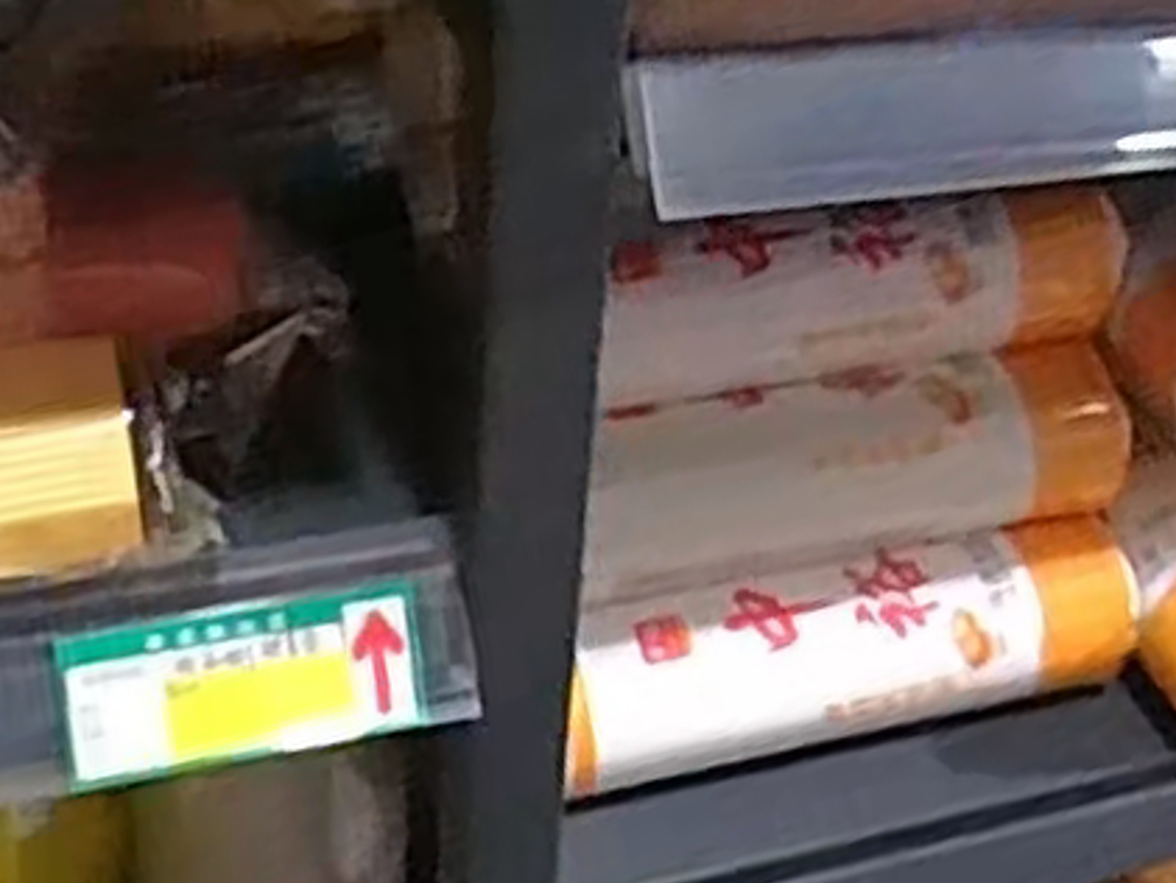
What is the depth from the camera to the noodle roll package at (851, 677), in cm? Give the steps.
Opposite edges: (569, 709), (1134, 582)
True span parallel to the image plane ≈ 20.8 cm
Apparent span = sqrt((1134 - 569)^2 + (709 - 582)^2) = 579 px
Focal length ≈ 1840 px
Distance = focal length * true span / apparent span = 1840 * 20.8 / 579 = 66.1 cm
